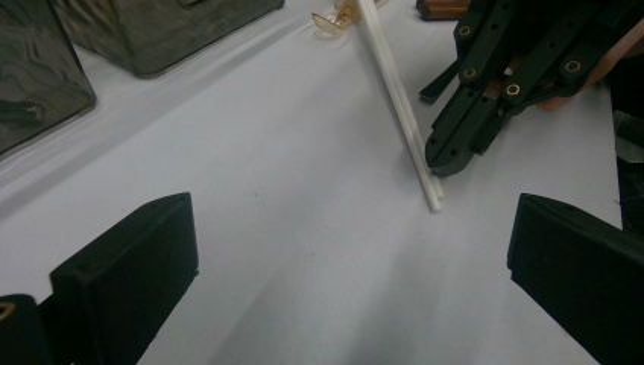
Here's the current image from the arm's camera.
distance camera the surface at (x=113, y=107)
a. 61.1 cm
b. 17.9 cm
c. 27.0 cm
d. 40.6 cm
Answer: b
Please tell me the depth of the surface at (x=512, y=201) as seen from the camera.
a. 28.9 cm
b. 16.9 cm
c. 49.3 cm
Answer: b
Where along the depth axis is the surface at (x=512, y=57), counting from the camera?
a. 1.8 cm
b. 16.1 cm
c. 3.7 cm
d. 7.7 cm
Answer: b
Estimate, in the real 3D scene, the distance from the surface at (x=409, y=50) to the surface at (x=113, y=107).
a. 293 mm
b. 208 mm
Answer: b
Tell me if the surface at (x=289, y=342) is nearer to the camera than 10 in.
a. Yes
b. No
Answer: a
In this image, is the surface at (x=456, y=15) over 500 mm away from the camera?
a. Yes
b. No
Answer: b
